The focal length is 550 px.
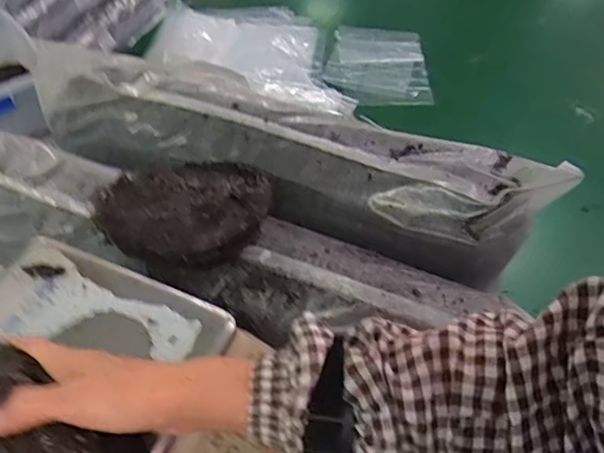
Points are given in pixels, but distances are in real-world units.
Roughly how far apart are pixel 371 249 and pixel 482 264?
140 mm

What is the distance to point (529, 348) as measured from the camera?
0.288 meters

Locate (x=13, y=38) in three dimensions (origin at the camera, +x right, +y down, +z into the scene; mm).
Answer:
(-652, -425, 1233)

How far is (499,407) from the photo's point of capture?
29.7 centimetres

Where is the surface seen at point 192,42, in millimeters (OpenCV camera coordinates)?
(-467, -786, 2331)

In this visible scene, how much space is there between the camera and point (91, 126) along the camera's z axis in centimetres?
85.0

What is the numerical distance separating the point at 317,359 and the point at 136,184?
44.9cm

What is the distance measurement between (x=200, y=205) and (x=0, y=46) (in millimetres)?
885

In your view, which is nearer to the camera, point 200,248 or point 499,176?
point 200,248

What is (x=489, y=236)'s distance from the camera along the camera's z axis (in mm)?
663

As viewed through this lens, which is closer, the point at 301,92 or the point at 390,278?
the point at 390,278

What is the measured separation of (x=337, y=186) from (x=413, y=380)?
43.8 cm

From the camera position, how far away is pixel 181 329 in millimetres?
471

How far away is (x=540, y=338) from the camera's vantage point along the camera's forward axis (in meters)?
0.292

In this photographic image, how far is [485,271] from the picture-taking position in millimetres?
691

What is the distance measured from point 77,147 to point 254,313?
0.440 metres

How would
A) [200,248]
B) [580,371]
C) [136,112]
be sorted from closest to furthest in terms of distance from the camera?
[580,371] < [200,248] < [136,112]

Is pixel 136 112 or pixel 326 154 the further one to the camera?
pixel 136 112

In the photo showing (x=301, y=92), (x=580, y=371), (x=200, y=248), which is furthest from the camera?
(x=301, y=92)

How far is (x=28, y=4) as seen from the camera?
1760 mm

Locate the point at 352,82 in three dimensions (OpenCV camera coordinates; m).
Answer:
(0.205, -0.582, 2.211)

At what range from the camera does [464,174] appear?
27.99 inches

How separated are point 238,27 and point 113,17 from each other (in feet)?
1.847
